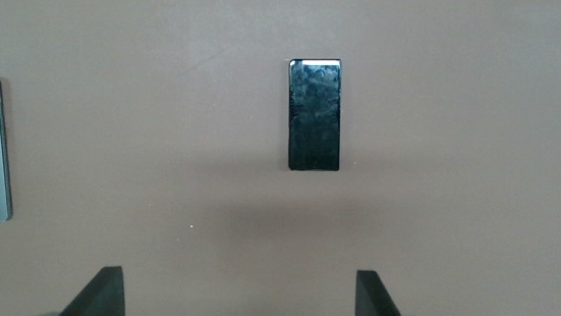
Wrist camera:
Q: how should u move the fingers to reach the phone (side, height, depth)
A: right: 0.079 m, then up: 0.043 m, then forward: 0.397 m
